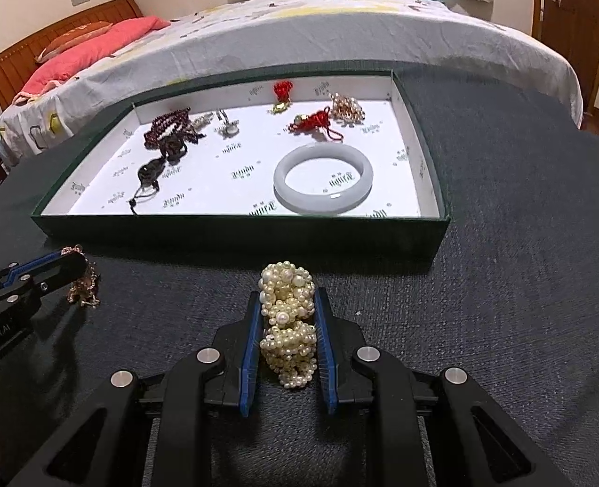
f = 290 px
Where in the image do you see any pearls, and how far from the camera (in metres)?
<287, 322>, 0.105 m
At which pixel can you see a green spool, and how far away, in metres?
This image doesn't seem to have a green spool in it.
